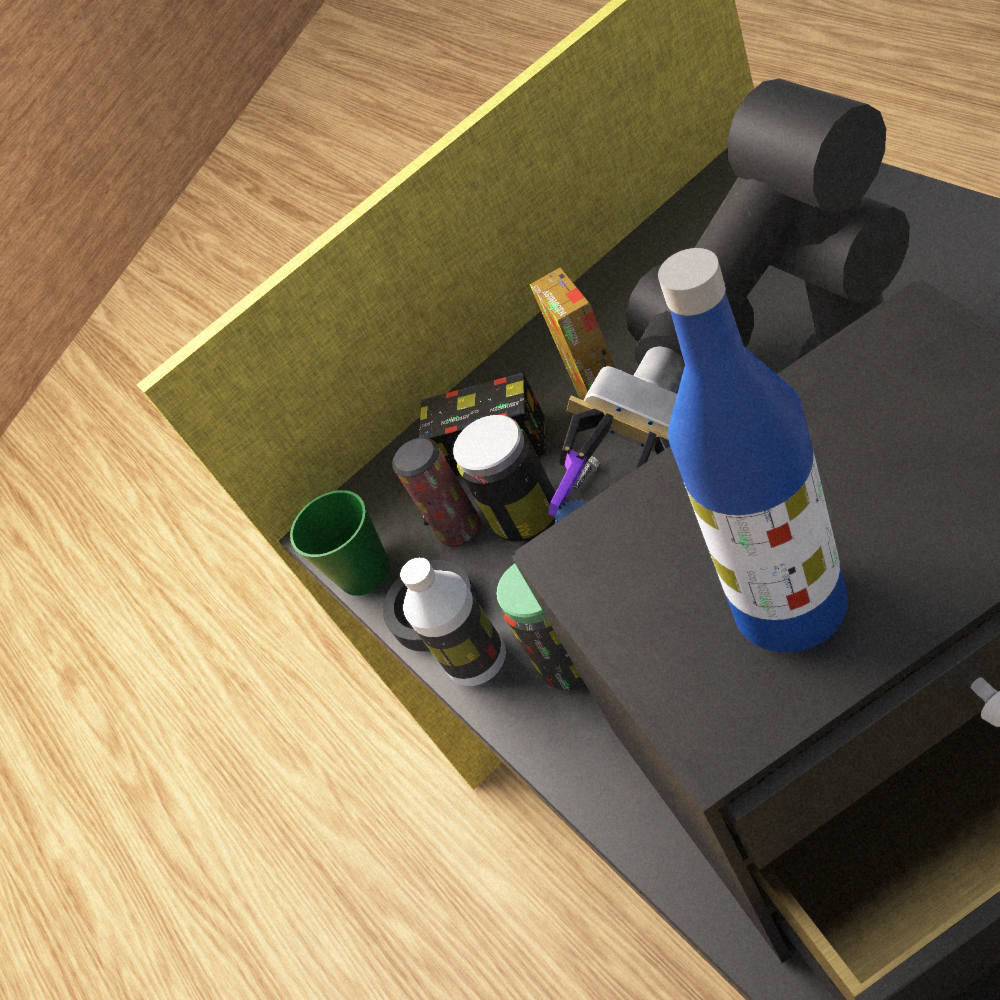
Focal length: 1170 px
**Question:** Of the can at column 436, row 491 and the bottle at column 749, row 470, which has the smaller depth?
**Answer:** the bottle

**Question:** For this image, determine the depth of the bolt at column 588, row 468. [metres]
**Answer:** 1.31 m

**Question:** Pixel column 563, row 939 or the box at column 572, row 329: which one is farther away from the camera?
**Answer:** pixel column 563, row 939

**Question:** Say the depth of pixel column 813, row 369. [metres]
**Answer:** 0.91 m

**Question:** Is pixel column 225, row 543 located more distant from the camera compared to pixel column 227, row 130?
**Answer:** nope

**Question:** Figure out whether pixel column 585, row 672 or pixel column 986, row 178 is nearer the camera.
**Answer:** pixel column 585, row 672

**Question:** Give the depth of pixel column 290, row 11 relative to the camera. [metres]
**Answer:** 3.91 m

**Question:** Any idea how far the can at column 436, row 491 is from the bottle at column 749, row 470, in metres?
**Answer:** 0.65 m

